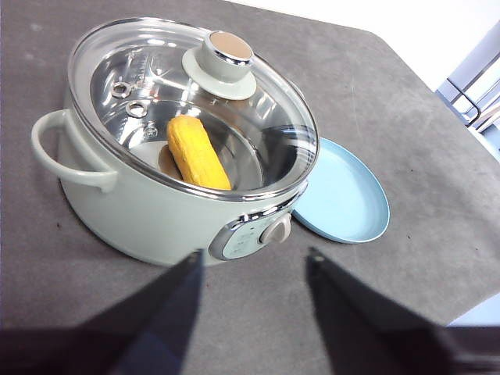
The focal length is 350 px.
forward reach from the gripper tips to the knob seen at (227, 58) - 19.4 cm.
Camera frame vertical offset sign from the tool axis for the knob seen at (227, 58) - Up.
the knob seen at (227, 58) lateral offset from the jaws - 2.3 cm left.
